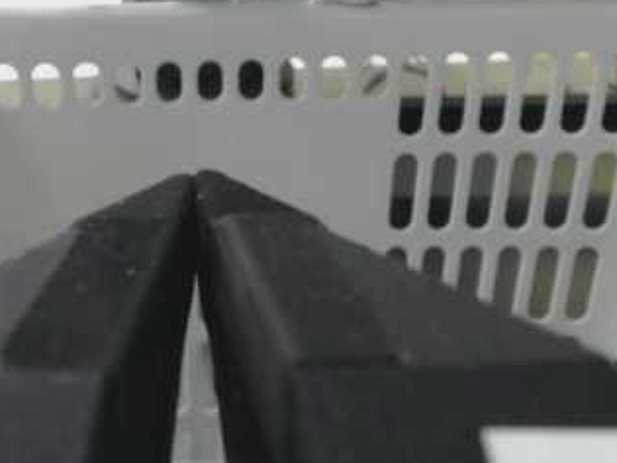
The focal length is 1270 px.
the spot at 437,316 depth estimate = 97 millimeters
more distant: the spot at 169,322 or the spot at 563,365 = the spot at 169,322
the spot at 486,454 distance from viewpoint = 80 millimeters
